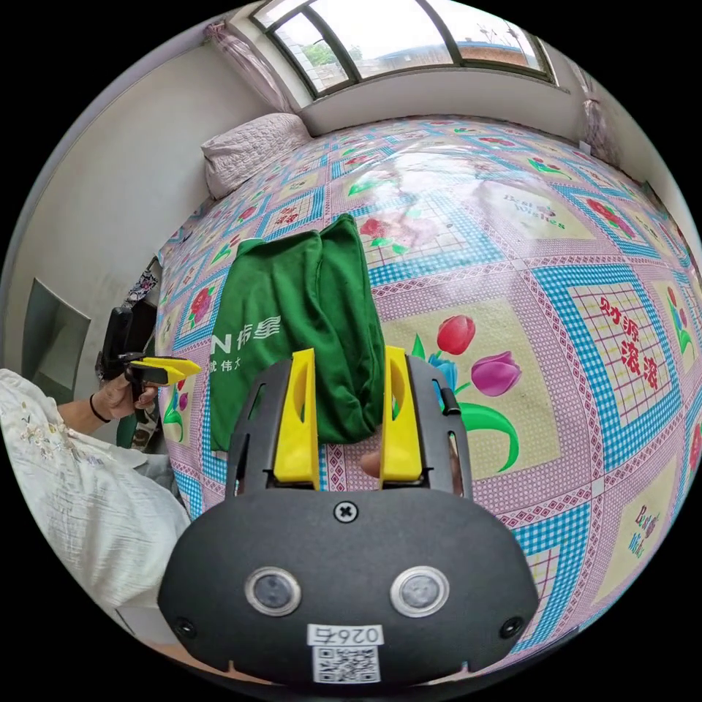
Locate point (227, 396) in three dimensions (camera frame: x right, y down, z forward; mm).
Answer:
(-212, 68, 305)

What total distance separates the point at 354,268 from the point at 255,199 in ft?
3.482

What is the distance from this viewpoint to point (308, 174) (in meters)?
0.721

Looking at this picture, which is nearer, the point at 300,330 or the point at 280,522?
the point at 280,522

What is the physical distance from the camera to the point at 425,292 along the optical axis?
264 mm

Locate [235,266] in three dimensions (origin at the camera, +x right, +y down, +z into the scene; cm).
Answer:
(-28.0, -21.5, 41.9)

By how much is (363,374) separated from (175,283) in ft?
4.106

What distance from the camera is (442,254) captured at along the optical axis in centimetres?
28.0

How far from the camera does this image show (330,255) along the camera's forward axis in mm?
337

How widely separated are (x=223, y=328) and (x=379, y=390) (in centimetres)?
33.0

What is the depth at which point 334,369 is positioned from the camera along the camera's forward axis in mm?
236

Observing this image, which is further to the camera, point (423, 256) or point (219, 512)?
point (423, 256)

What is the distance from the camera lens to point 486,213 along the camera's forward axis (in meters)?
0.281

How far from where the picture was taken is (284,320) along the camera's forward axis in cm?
30.3

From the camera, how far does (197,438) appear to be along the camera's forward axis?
0.330 metres

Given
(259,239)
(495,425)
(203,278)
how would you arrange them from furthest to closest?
(203,278) → (259,239) → (495,425)

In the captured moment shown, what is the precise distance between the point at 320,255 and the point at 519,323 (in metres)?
0.322

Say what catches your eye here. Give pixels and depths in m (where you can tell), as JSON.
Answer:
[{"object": "green t-shirt", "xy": [300, 307], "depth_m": 0.305}, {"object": "quilted pillow", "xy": [249, 150]}, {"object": "bed", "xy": [585, 240]}, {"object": "white sleeve", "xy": [80, 505]}, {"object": "window", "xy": [409, 36]}]
